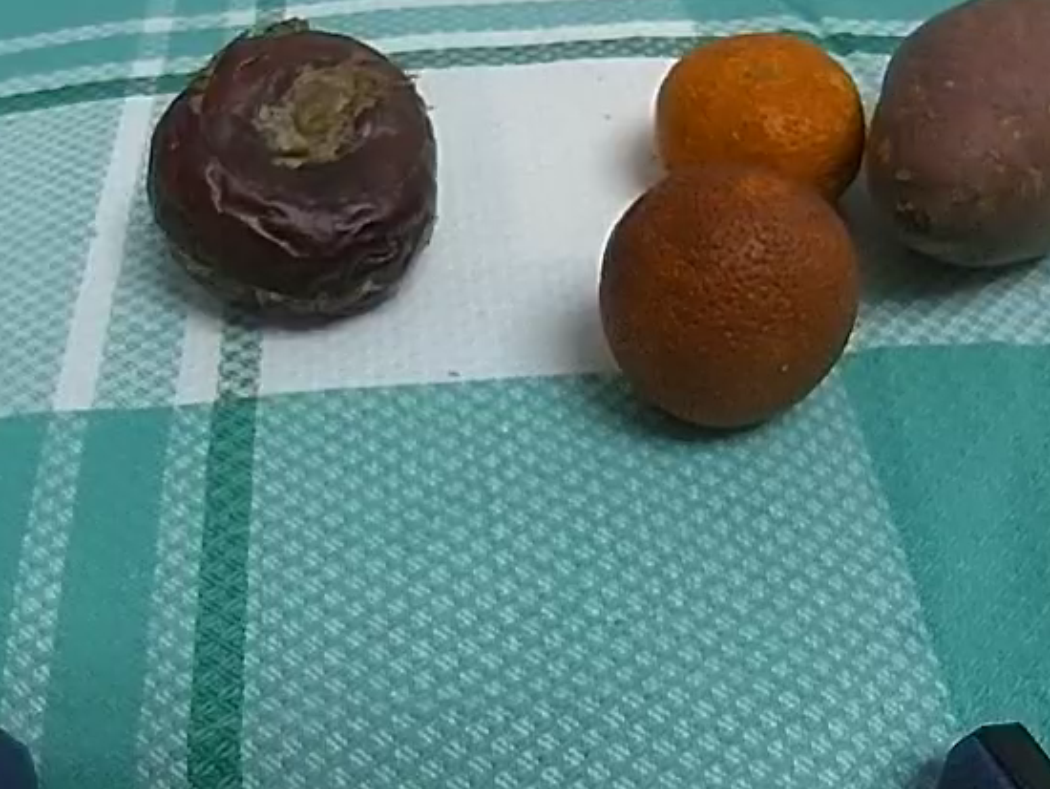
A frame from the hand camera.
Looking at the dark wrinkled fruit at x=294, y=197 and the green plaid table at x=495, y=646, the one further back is the dark wrinkled fruit.
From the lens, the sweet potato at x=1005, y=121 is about 13.9 cm away.
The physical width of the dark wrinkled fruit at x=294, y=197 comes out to 4.0 cm.
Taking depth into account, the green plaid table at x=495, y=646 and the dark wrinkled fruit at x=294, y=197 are 6.3 cm apart.
